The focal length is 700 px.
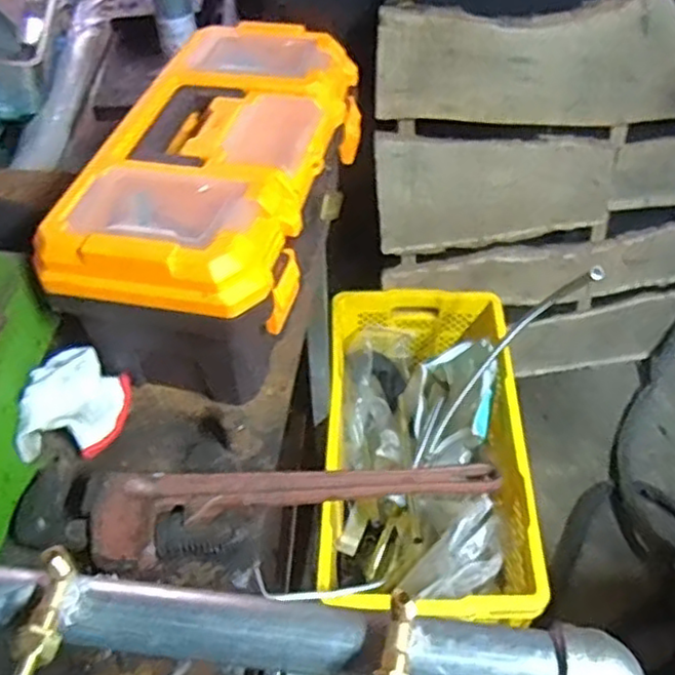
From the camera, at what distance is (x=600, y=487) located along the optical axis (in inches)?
56.37

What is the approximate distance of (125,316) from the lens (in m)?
0.594

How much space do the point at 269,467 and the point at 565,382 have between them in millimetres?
1112

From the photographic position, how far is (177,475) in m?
0.616

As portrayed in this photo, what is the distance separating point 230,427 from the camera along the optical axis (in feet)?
2.068

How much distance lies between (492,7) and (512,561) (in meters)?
0.913

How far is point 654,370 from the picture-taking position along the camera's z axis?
159.6cm

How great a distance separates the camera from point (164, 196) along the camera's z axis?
61.4cm

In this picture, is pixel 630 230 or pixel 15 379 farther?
pixel 630 230

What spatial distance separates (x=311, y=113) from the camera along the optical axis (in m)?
0.691

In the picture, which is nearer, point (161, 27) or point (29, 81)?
point (161, 27)

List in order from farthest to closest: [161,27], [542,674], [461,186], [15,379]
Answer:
1. [461,186]
2. [161,27]
3. [15,379]
4. [542,674]

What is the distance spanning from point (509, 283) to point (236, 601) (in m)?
1.202

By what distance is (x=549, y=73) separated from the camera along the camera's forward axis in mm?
1157

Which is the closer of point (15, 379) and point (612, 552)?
point (15, 379)

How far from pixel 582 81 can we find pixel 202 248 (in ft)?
2.910

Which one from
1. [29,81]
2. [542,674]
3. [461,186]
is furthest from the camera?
[29,81]

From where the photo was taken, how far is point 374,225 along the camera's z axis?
4.305ft

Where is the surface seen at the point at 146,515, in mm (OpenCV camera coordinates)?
(-161, 149, 586)

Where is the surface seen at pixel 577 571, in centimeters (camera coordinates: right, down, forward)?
(44.8, 43.8, 130.7)

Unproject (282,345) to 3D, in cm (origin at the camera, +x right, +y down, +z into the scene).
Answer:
(-5.8, 0.8, 73.5)

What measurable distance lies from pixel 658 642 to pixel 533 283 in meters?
0.701

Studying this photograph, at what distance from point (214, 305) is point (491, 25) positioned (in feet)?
2.601
